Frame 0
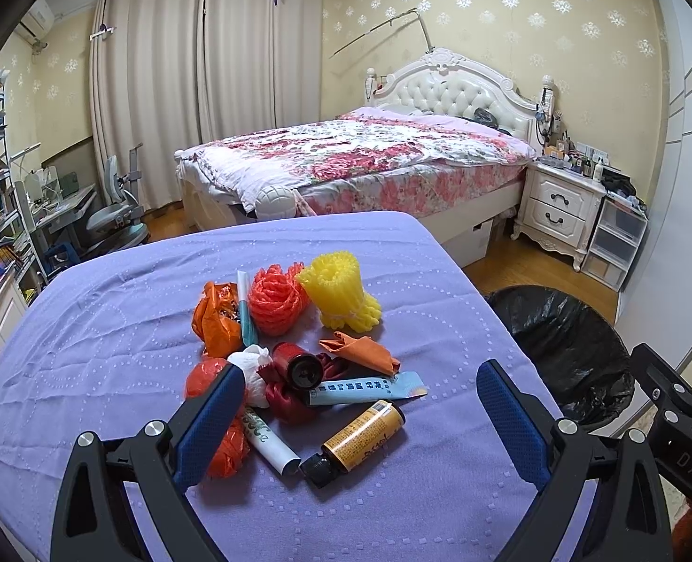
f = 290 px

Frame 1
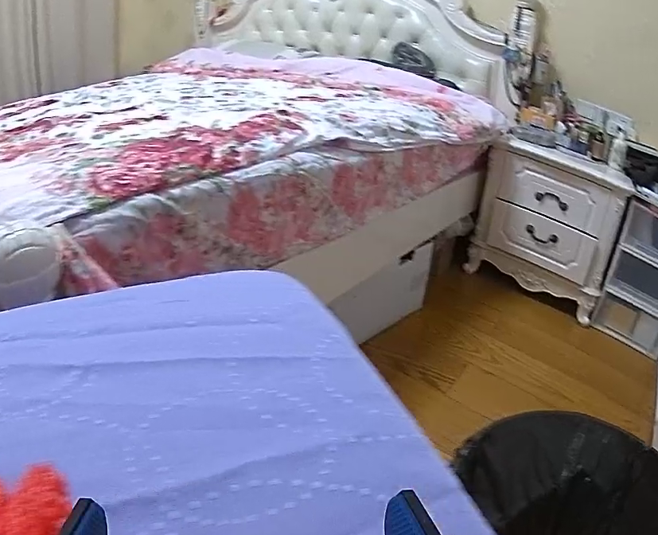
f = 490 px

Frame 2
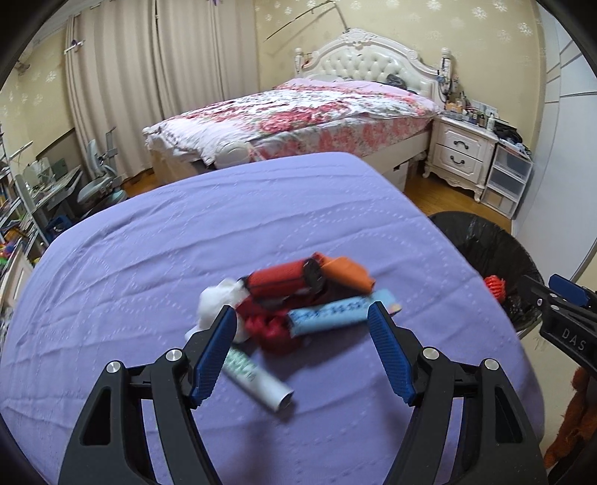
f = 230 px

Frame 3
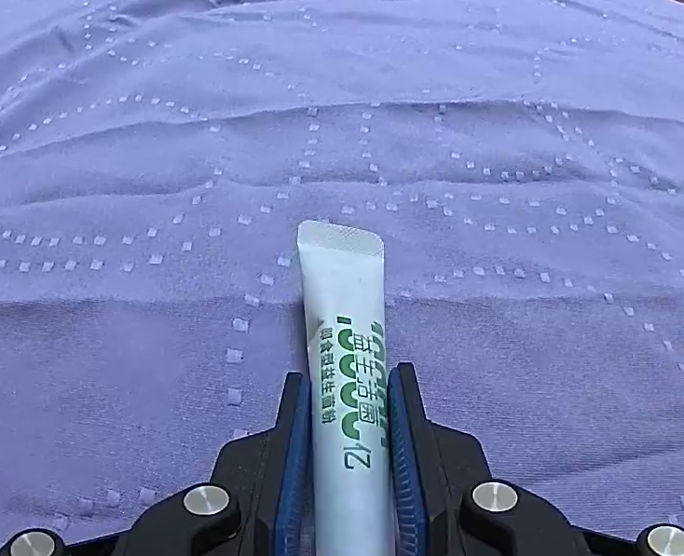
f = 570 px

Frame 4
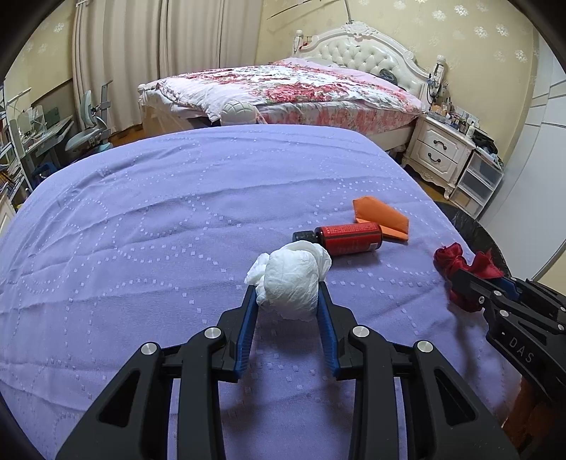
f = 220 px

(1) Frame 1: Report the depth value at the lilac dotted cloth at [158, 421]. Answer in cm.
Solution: 22.8 cm
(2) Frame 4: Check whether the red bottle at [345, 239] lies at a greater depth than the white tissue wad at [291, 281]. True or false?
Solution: true
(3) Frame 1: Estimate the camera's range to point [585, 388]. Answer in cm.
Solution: 131.5 cm
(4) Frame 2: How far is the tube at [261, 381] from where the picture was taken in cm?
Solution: 11.8 cm
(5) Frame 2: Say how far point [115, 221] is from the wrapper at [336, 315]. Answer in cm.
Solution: 38.4 cm
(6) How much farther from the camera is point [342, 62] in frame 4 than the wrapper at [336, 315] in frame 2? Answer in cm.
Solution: 159.3 cm
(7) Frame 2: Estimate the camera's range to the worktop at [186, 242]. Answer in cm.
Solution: 23.9 cm
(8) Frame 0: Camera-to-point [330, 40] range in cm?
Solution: 246.5 cm
